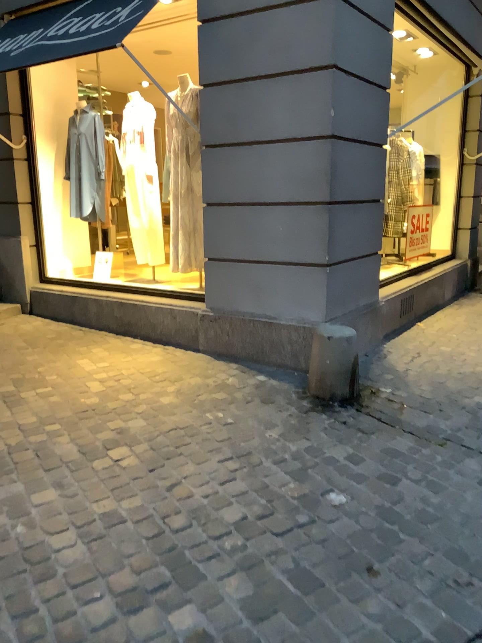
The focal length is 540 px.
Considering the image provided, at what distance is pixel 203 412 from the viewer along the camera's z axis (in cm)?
312

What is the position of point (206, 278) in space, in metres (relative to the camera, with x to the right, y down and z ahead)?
(-0.26, -0.27, 4.12)

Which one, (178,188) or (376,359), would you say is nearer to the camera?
(376,359)

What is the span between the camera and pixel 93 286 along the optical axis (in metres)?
4.97

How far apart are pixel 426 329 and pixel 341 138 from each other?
2.15 metres

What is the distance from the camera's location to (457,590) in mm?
1801

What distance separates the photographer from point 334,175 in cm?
364

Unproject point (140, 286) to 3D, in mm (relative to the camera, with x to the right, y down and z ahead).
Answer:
(-886, -250, 4773)

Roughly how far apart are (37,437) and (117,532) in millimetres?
959

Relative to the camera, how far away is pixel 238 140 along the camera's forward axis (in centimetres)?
373

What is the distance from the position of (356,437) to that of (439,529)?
0.80 m

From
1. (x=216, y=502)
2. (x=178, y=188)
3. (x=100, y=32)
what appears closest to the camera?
(x=216, y=502)

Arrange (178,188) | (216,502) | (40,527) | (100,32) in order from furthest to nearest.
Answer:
(178,188) > (100,32) > (216,502) > (40,527)

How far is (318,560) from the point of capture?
1.93m

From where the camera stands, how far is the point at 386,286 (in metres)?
4.97

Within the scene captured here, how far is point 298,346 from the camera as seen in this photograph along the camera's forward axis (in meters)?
3.75

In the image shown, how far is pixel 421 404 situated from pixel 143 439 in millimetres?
1695

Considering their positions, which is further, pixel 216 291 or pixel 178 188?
pixel 178 188

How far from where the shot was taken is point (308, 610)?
1714 millimetres

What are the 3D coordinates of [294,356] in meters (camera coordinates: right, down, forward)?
(0.38, 0.30, 3.77)

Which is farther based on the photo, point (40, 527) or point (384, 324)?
point (384, 324)

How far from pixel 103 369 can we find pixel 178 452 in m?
1.31

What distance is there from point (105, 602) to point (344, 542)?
88 centimetres
